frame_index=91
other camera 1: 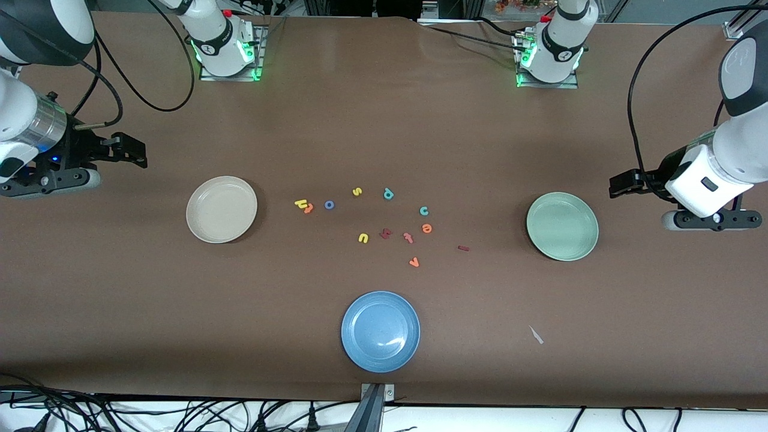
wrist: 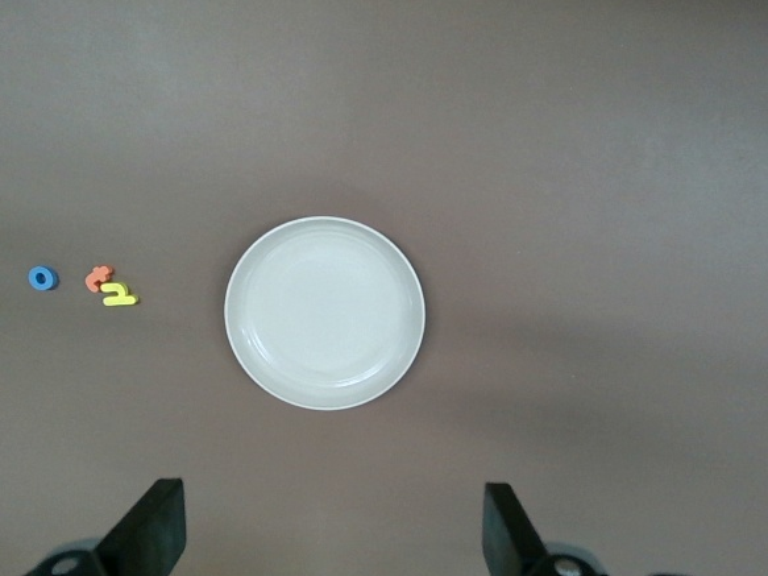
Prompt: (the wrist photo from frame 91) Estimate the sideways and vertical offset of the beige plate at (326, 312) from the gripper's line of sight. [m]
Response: Left 0.033 meters; up 0.012 meters

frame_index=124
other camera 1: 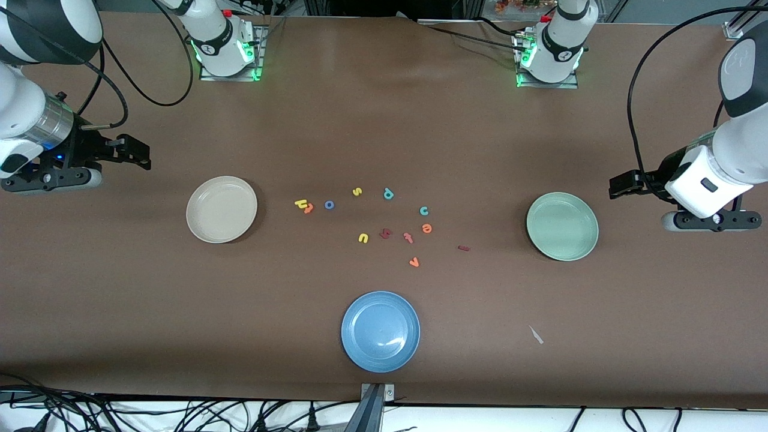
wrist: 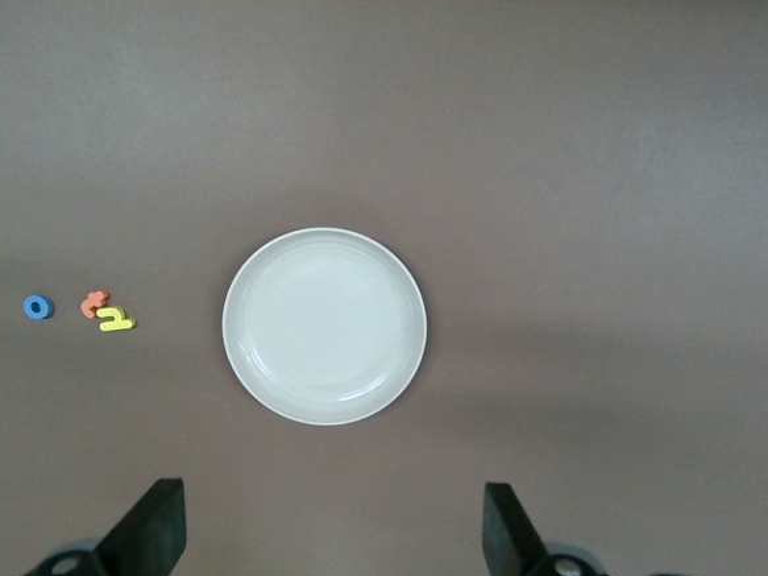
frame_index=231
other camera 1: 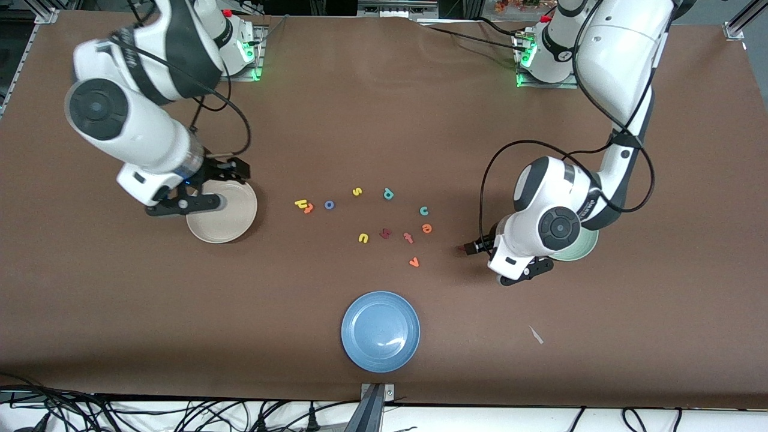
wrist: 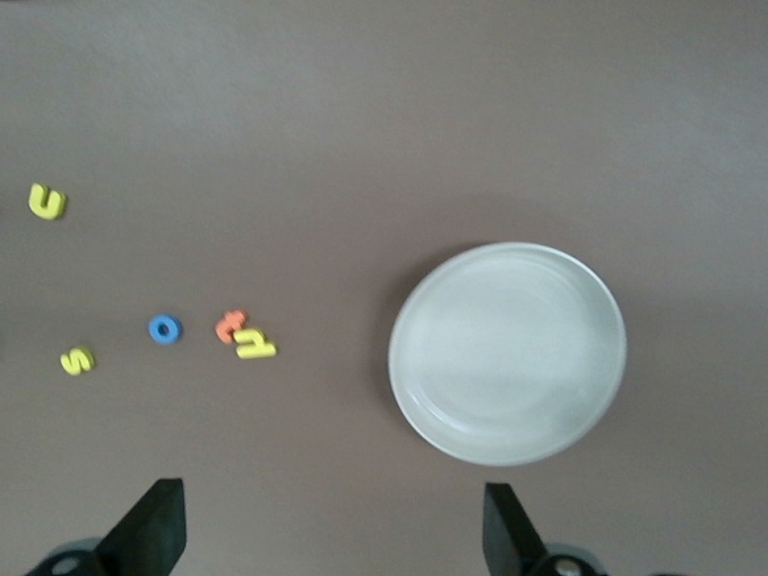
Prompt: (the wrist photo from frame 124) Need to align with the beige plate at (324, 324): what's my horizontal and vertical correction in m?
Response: Left 0.034 meters; up 0.002 meters

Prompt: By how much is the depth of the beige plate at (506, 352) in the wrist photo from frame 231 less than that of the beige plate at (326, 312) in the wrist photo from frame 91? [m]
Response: 0.078 meters

